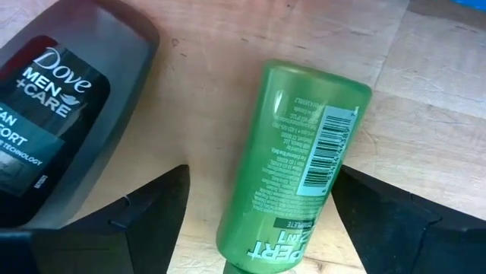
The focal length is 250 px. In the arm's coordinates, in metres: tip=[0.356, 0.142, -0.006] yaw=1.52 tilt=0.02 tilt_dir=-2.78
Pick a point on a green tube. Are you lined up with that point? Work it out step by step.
Green tube: pixel (299, 175)
Where the gripper would land: (266, 179)
Offset right in the image ≈ 0.008 m
Offset up in the image ≈ 0.015 m
Image right, in the arm's axes = (cos(yaw), sin(yaw)) = (cos(1.52), sin(1.52)) = (0.051, 0.999)
Image up, in the arm's axes = (-sin(yaw), cos(yaw)) = (-0.999, 0.051)
Move = offset right · image right + offset up · image up = 0.008 · (0.051, 0.999) + 0.015 · (-0.999, 0.051) = (-0.015, 0.009) m
Goal = tip + move = (0.356, 0.142) + (-0.015, 0.009) = (0.341, 0.151) m
Distance to move = √((-0.015)² + 0.009²) = 0.017 m
Lined up (within 0.02 m)? 0.017 < 0.02, so yes
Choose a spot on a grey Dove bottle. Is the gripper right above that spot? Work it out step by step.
Grey Dove bottle: pixel (61, 99)
Where the gripper would land: (266, 179)
Offset right in the image ≈ -0.063 m
Offset up in the image ≈ 0.041 m
Image right, in the arm's axes = (cos(yaw), sin(yaw)) = (cos(1.52), sin(1.52)) = (0.051, 0.999)
Image up, in the arm's axes = (-sin(yaw), cos(yaw)) = (-0.999, 0.051)
Move = offset right · image right + offset up · image up = -0.063 · (0.051, 0.999) + 0.041 · (-0.999, 0.051) = (-0.044, -0.061) m
Goal = tip + move = (0.356, 0.142) + (-0.044, -0.061) = (0.312, 0.081) m
Distance to move = √((-0.044)² + (-0.061)²) = 0.075 m
Lined up (within 0.02 m)? 0.075 ≥ 0.02, so no
